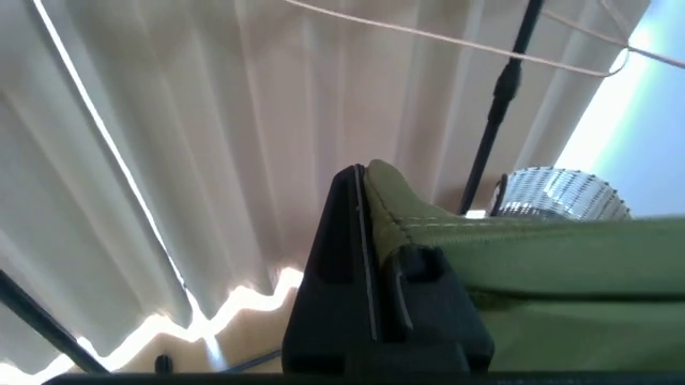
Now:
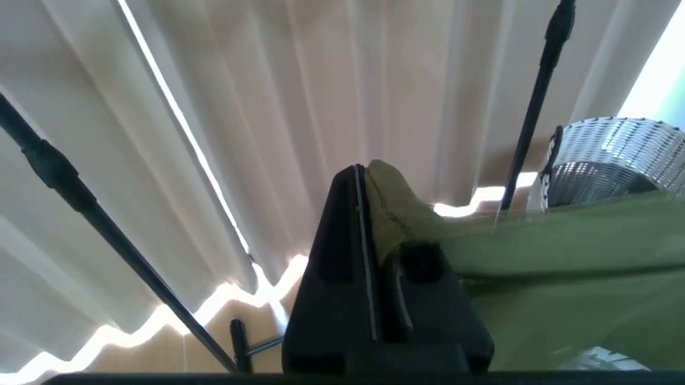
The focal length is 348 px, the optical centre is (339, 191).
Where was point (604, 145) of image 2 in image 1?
[544, 193]
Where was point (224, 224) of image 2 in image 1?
[155, 252]
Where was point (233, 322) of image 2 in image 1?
[160, 358]
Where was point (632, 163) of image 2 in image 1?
[568, 211]
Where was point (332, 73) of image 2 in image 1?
[283, 102]
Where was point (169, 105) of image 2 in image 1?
[95, 123]
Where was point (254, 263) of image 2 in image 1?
[189, 294]
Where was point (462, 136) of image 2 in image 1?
[414, 173]
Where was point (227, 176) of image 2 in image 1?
[161, 202]
